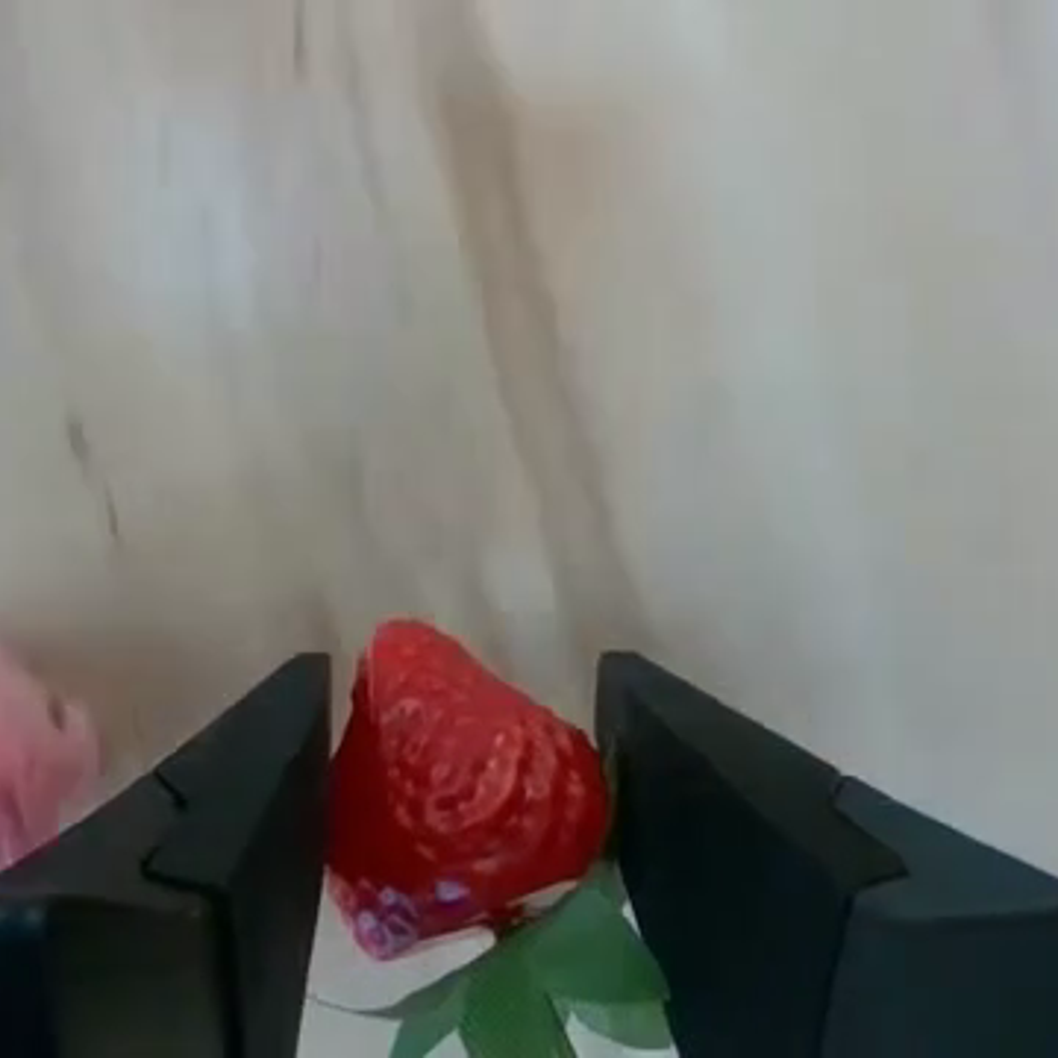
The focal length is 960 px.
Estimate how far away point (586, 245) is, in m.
0.132
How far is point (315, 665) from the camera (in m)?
0.101
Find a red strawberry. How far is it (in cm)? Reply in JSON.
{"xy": [468, 797], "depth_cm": 9.0}
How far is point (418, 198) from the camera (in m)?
0.129
